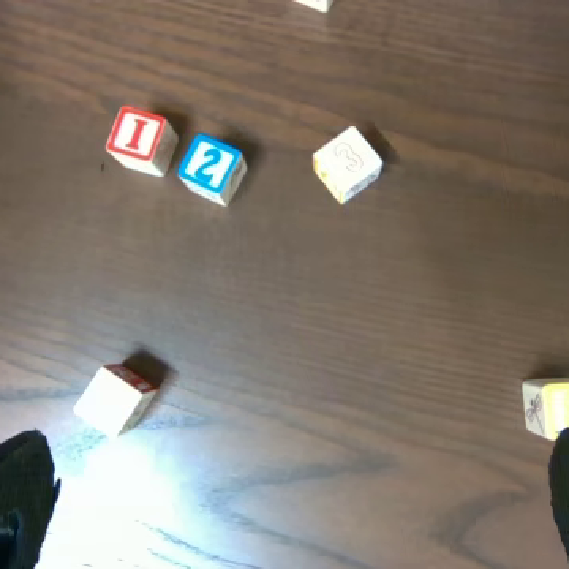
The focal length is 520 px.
Do you know how far the fingertips are from the pale block at x=117, y=395 in cm? Digits only.
=> 22
If I want the fingers aimed exactly at the cube at x=346, y=160, how do I shift them without going forward in cm?
=> 3 right / 1 up
How far ahead along the tool axis is the cube at x=346, y=160 from the TCP in cm? Digits only.
=> 23
